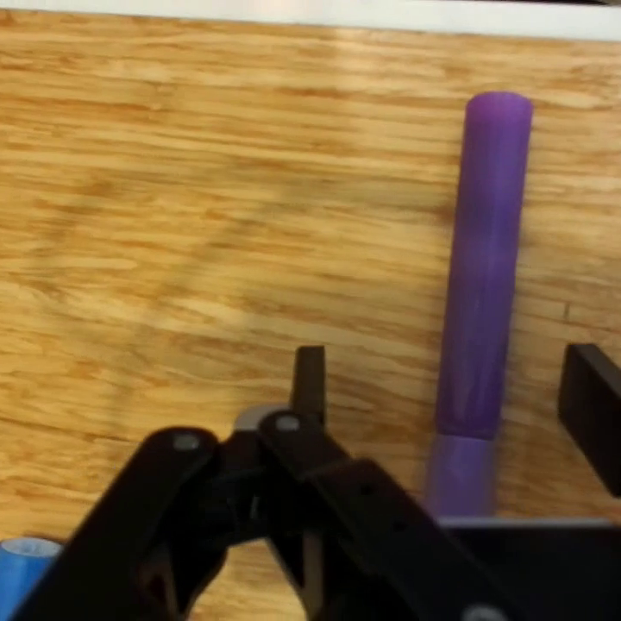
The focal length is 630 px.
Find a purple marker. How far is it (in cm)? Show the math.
Position in the image: (500, 110)
Opposite edges: (447, 302), (510, 308)
Size in the image = √((510 − 447)² + (308 − 302)²) = 63 px
Physical size ≈ 1.7 cm
Depth = focal length × physical size / size in the image = 630 × 1.7 / 63 = 17.0 cm
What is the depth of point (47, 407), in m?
0.19
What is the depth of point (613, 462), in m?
0.14
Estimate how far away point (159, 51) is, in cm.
20.7
